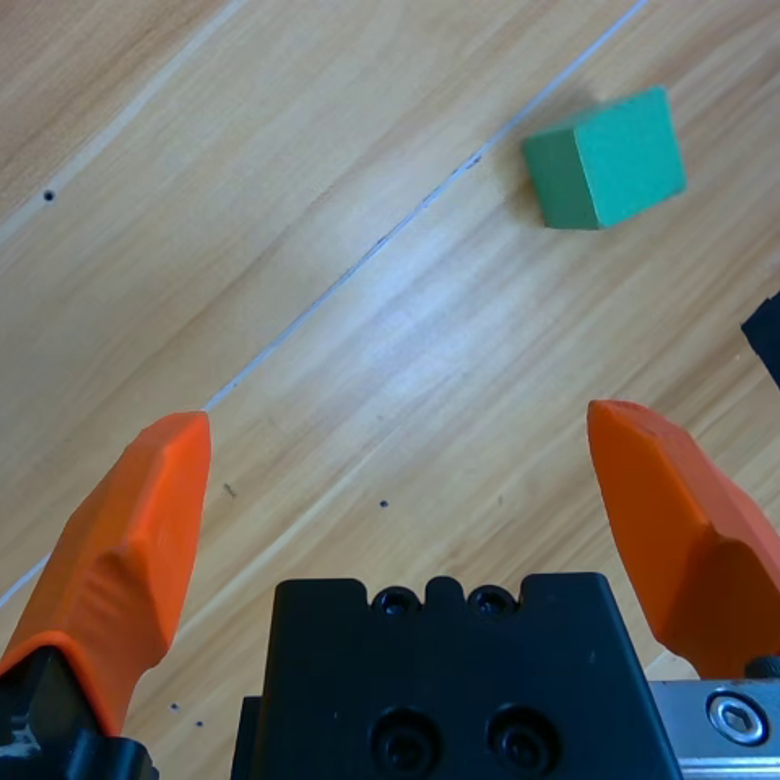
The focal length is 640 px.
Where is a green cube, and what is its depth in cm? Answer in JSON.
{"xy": [602, 166], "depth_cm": 23.6}
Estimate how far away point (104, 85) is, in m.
0.226
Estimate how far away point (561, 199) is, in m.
0.259
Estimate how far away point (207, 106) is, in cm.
23.6
